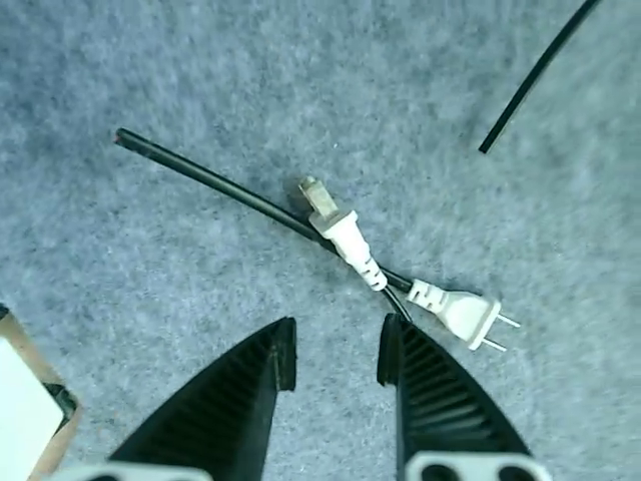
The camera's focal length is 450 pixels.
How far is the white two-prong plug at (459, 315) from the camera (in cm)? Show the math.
Physical span ≈ 2.0 cm
Edge pixels: (448, 329), (476, 295)
Apparent span = sqrt((476 - 448)^2 + (329 - 295)^2) = 44 px
Distance from the camera = focal length * physical span / apparent span = 450 * 2.0 / 44 = 20.5 cm
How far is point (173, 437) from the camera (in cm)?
8.2
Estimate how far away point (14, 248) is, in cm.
16.9
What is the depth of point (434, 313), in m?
0.20
